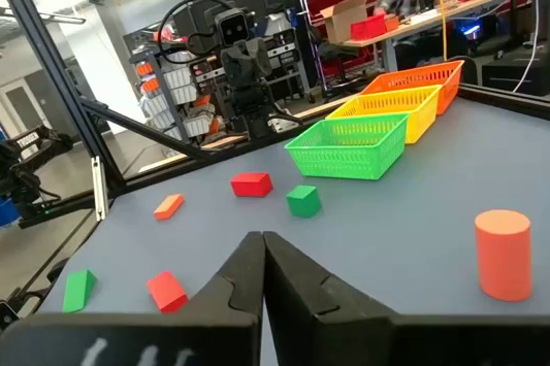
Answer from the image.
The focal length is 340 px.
Input: What's the straight-line gap from fingertip to the cylinder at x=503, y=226 in cm? No need to be exact.
Output: 19 centimeters
Input: What is the fingertip distance to the red cube at x=251, y=184 in cm? No need to be exact.
Output: 39 centimeters
